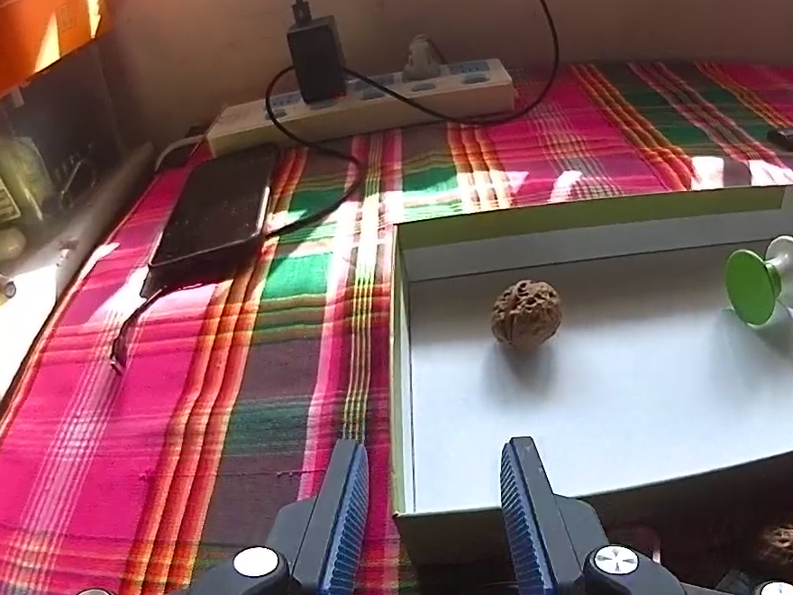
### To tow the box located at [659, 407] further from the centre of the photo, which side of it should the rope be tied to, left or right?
right

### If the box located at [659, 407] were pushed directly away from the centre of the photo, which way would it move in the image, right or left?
right

